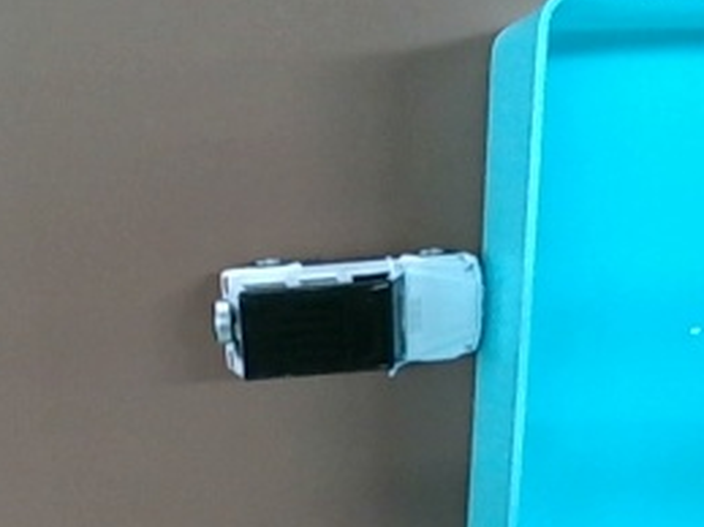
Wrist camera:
Prompt: What is the depth value of pixel 248,93? Roughly is fine.
Response: Approx. 20 inches.

Prompt: Depth to pixel 675,503, please. Roughly is fine.
Response: Approx. 23 inches.

Prompt: Measure pixel 270,107 to pixel 409,376, straight line. Roughly is fine.
Response: Approx. 6 inches.

Prompt: Distance, pixel 477,183 to pixel 186,50? Roughly is fine.
Response: Approx. 6 inches.

